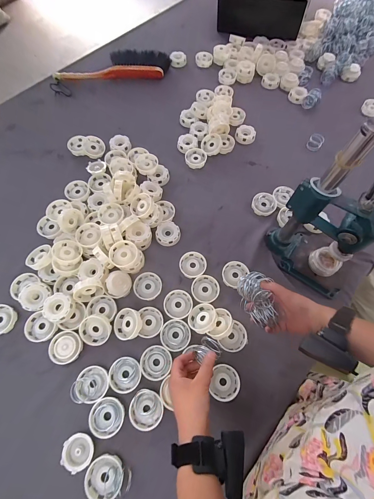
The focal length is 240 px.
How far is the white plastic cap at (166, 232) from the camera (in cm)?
64.0
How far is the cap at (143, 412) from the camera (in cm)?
49.3
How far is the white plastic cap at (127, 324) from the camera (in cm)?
54.5
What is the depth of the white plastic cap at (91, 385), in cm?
50.4
